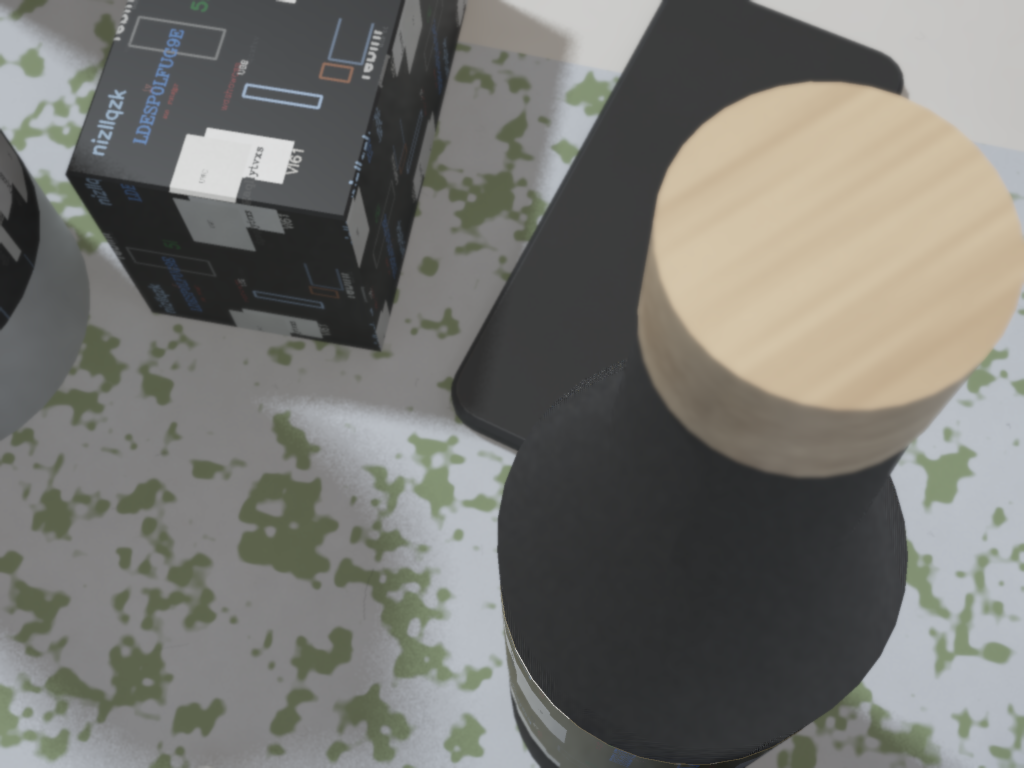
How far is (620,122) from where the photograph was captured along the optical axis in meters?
0.372

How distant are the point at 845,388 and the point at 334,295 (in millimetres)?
235

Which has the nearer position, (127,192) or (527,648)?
(527,648)

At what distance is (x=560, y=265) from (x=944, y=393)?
0.831 ft

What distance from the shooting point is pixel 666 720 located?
0.589ft

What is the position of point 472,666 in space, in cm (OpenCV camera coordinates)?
(-1.0, 6.9, 32.5)

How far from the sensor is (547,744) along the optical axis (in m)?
0.260

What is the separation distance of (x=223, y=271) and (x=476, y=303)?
0.232 ft

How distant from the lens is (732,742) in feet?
0.600

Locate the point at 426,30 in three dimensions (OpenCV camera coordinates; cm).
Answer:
(-2.2, -9.1, 34.1)

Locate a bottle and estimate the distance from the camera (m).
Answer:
(752,434), 0.112 m

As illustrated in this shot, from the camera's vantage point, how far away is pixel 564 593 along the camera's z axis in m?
0.175

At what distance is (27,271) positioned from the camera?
0.319 metres

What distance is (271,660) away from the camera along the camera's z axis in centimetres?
32.6

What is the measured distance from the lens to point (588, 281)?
13.94 inches

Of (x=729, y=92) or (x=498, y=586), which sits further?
(x=729, y=92)

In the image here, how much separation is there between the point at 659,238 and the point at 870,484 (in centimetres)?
3.8

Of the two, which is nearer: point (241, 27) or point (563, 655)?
point (563, 655)
